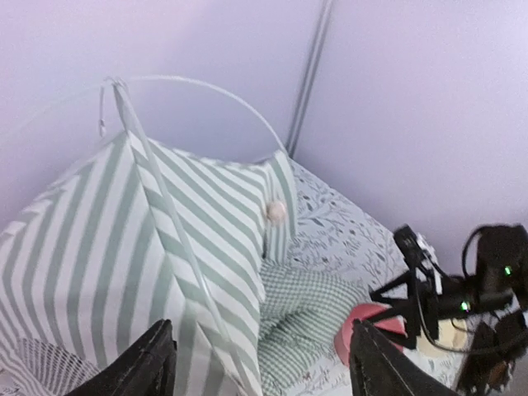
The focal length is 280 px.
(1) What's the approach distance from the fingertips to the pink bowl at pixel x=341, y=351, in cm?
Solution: Approximately 18.8 cm.
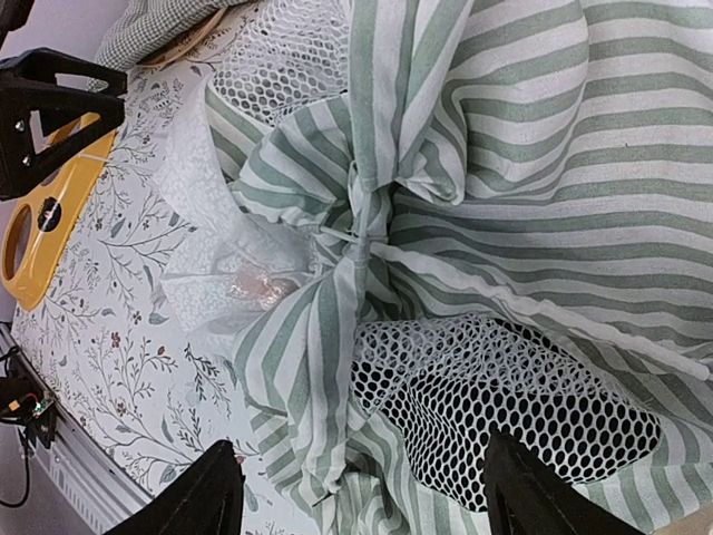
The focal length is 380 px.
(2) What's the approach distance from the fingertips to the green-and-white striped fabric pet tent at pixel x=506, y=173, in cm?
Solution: Approximately 9.9 cm.
